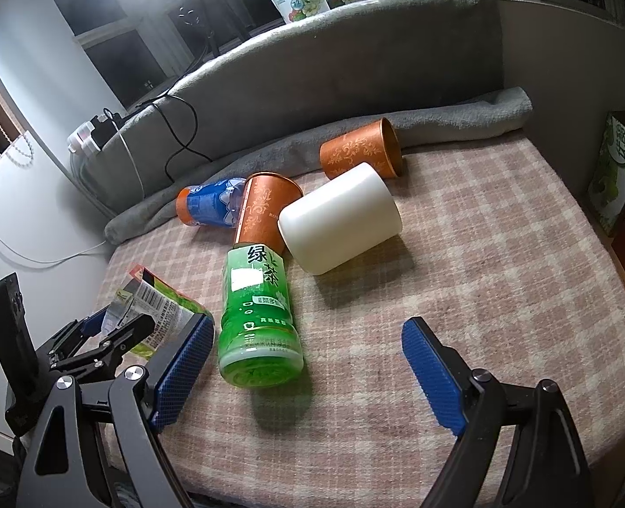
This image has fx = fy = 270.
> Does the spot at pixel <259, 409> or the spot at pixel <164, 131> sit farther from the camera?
The spot at pixel <164, 131>.
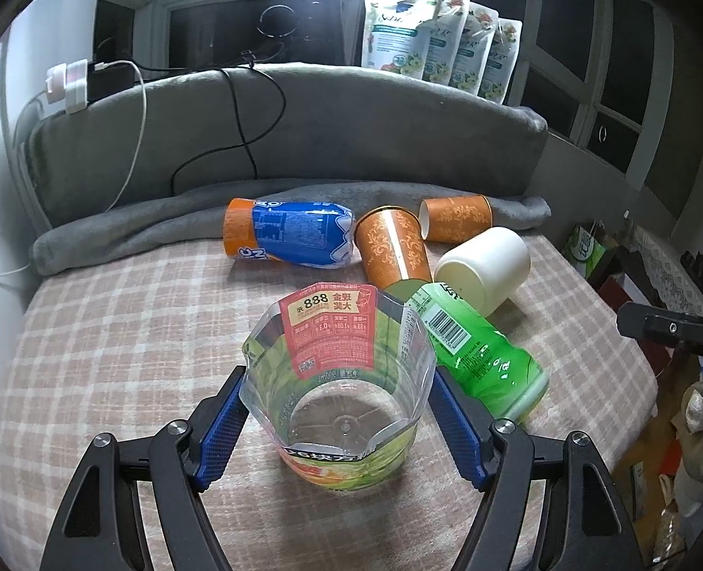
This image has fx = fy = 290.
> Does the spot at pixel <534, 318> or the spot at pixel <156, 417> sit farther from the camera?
The spot at pixel <534, 318>.
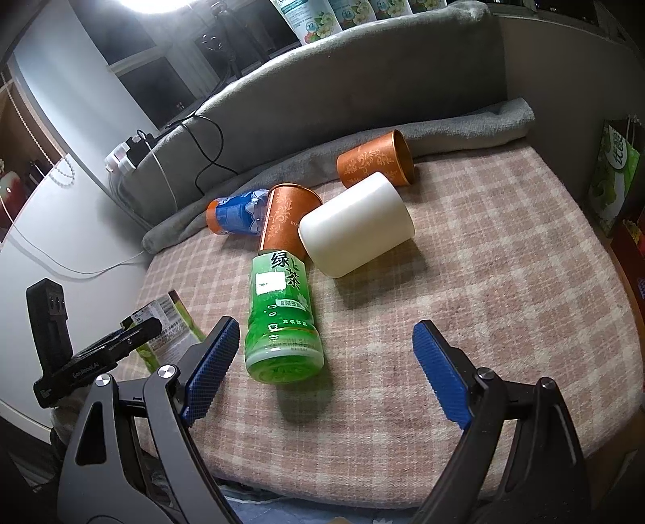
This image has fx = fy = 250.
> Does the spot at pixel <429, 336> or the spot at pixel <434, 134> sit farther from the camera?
The spot at pixel <434, 134>.
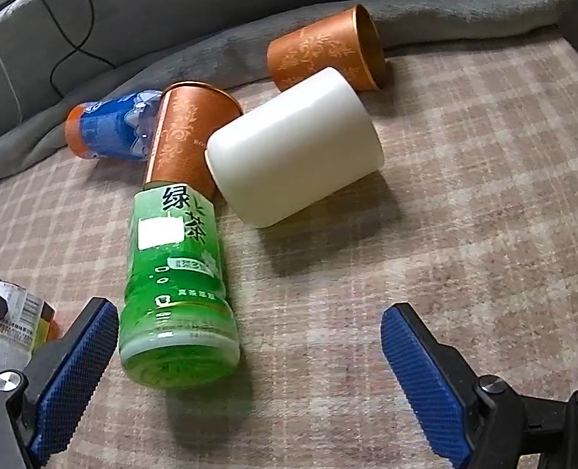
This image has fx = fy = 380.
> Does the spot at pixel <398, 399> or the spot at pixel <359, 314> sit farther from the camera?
The spot at pixel <359, 314>.
